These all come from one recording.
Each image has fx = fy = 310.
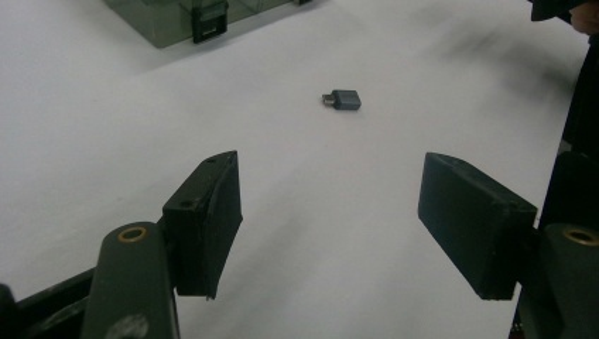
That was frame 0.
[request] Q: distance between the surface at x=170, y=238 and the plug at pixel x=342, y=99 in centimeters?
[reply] 16.9 cm.
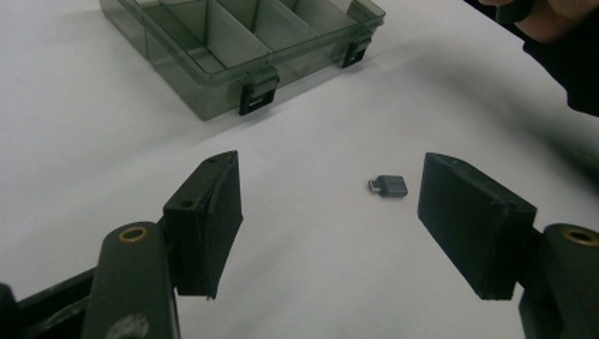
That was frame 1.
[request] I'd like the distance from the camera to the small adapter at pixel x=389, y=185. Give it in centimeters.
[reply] 20.7 cm.
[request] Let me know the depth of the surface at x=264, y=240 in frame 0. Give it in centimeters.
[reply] 15.2 cm.
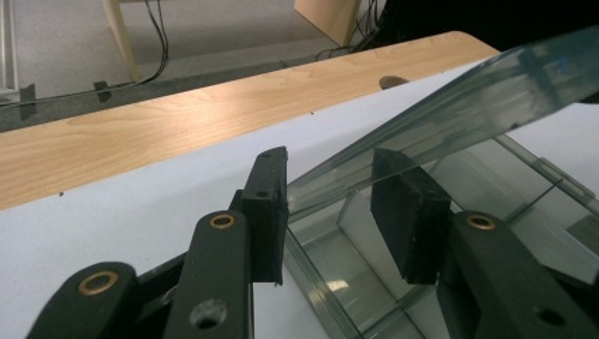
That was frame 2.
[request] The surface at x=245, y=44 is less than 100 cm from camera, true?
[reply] No.
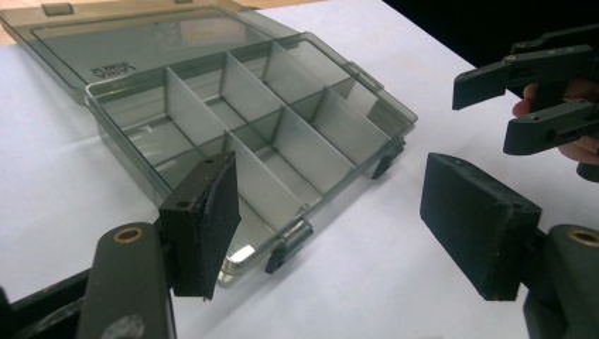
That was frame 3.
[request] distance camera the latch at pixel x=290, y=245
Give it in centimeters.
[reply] 15.7 cm.
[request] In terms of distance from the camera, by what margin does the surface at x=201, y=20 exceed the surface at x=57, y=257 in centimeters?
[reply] 16.4 cm.
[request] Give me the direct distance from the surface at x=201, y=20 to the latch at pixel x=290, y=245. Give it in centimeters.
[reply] 26.5 cm.
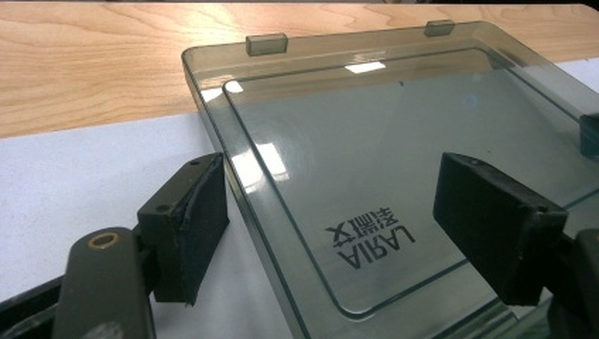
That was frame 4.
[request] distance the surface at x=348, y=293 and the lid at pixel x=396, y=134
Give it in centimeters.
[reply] 7.6 cm.
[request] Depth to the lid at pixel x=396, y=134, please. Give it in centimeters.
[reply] 13.8 cm.
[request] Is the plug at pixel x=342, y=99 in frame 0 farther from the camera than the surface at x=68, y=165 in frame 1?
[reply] Yes.
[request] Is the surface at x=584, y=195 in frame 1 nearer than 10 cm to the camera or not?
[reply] No.
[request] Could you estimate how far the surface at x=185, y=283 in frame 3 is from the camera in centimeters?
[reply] 7.8 cm.
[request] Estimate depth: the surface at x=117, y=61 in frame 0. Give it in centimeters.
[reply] 19.4 cm.
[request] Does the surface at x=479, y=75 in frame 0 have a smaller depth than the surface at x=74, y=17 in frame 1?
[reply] No.
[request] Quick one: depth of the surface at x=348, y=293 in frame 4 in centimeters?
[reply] 9.0 cm.
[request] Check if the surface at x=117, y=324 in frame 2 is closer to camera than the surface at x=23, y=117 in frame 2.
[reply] Yes.
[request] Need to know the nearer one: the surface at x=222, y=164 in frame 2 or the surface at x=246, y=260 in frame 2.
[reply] The surface at x=246, y=260 in frame 2.
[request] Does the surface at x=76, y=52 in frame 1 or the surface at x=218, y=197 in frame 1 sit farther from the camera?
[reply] The surface at x=76, y=52 in frame 1.
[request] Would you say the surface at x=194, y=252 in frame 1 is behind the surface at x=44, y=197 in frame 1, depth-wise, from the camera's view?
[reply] No.
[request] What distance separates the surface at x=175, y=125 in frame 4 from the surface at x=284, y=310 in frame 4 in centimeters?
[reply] 7.7 cm.
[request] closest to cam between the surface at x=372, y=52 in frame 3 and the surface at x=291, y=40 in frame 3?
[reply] The surface at x=291, y=40 in frame 3.
